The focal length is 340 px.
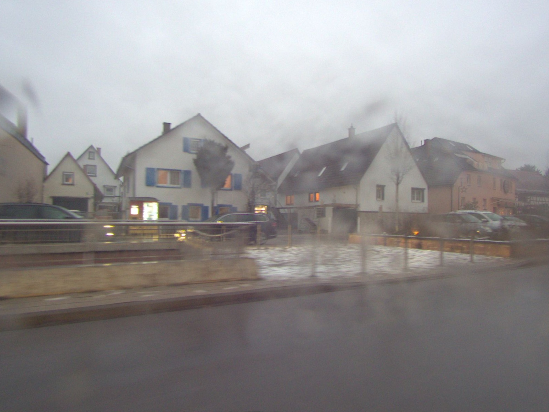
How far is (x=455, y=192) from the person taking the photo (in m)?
39.7

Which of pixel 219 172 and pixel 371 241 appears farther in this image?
pixel 219 172

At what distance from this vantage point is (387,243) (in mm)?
14896

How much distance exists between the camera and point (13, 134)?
21105mm

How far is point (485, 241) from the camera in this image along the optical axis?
11768 millimetres

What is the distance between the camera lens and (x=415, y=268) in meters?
8.73

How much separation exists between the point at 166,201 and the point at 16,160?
34.6 feet

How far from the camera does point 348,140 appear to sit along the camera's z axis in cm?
3472

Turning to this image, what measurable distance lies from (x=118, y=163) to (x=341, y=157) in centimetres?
2038

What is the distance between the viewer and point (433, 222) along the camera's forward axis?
46.8 ft

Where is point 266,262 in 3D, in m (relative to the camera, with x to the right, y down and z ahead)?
(-0.25, 1.61, 9.95)

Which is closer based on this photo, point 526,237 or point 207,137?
point 526,237

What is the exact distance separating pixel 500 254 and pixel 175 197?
58.8 ft

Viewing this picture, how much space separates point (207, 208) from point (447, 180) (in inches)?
1159

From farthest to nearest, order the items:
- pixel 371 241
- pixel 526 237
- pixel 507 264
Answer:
pixel 371 241, pixel 526 237, pixel 507 264

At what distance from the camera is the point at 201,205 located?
23.2 meters

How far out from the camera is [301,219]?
101ft

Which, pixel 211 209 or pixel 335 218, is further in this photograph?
pixel 335 218

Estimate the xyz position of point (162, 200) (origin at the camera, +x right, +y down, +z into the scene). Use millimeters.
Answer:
(-7446, -349, 21995)

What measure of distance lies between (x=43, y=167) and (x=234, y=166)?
886 inches

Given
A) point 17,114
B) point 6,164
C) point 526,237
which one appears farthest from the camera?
point 17,114

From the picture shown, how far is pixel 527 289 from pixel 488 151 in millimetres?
46365

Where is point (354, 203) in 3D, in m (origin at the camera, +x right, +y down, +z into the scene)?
(6.66, -0.19, 28.81)
